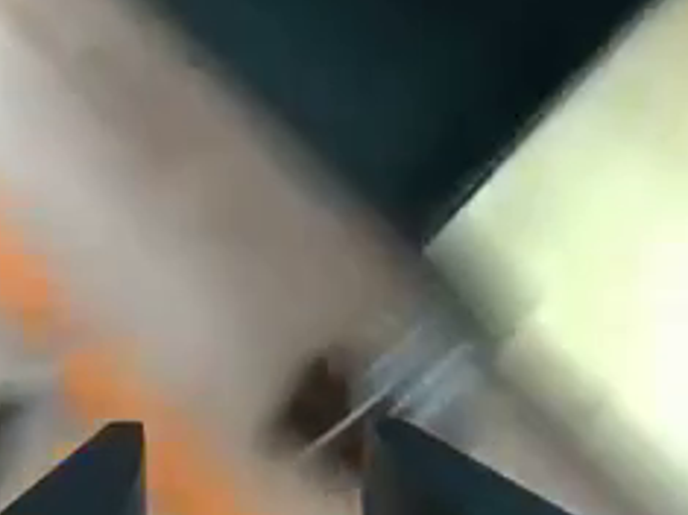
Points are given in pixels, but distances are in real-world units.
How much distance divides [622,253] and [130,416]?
0.101 m

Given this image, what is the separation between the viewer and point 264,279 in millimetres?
194

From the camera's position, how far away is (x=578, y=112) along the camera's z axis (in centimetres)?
19.3

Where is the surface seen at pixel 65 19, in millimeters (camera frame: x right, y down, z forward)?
(-59, -51, 198)

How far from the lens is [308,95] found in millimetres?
196

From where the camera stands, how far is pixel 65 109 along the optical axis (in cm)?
19.7

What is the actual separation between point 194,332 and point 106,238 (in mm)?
27

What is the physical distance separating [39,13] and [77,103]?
22mm

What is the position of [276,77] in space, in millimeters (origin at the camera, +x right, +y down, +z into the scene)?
(-14, -36, 196)

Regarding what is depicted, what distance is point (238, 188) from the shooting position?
0.195 metres

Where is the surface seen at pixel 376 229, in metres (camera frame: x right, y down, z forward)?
(0.005, -0.005, 0.195)

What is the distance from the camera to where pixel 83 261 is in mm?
194

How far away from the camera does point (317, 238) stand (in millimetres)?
195

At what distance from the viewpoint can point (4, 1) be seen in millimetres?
199

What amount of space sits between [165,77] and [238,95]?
0.016 metres

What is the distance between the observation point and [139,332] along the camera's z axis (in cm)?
19.3

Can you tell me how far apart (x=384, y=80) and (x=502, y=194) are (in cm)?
3.2

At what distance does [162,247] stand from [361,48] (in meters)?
0.056
